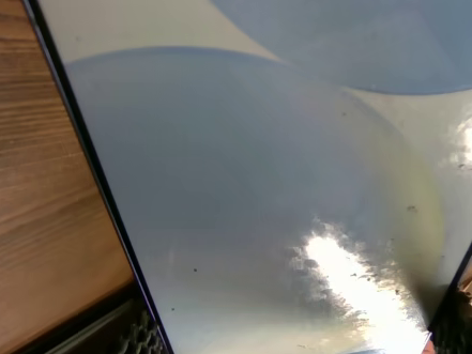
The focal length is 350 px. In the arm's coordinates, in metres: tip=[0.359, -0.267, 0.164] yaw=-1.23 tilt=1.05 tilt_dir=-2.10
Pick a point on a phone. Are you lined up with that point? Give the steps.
Phone: at (308, 128)
Where the gripper would land if lowered straight down: (281, 314)
Offset right in the picture ~ 0.025 m
Offset up in the picture ~ 0.049 m
Picture right, in the arm's axes = (cos(yaw), sin(yaw)) = (cos(-1.23), sin(-1.23)) = (0.334, -0.942)
Picture up, in the arm's axes = (-sin(yaw), cos(yaw)) = (0.942, 0.334)
Move = offset right * picture right + offset up * picture up = 0.025 * (0.334, -0.942) + 0.049 * (0.942, 0.334) = (0.055, -0.007) m
Goal = tip + move = (0.359, -0.267) + (0.055, -0.007) = (0.414, -0.274) m
Distance to move = sqrt(0.055**2 + (-0.007)**2) = 0.055 m
Lined up (within 0.02 m)? 0.055 >= 0.02, so no
